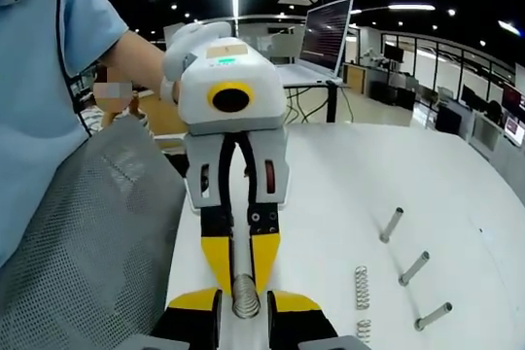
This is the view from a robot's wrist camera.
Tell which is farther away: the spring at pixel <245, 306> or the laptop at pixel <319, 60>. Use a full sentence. Depth comparison of the spring at pixel <245, 306> and the laptop at pixel <319, 60>: the farther is the laptop.
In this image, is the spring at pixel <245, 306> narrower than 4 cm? yes
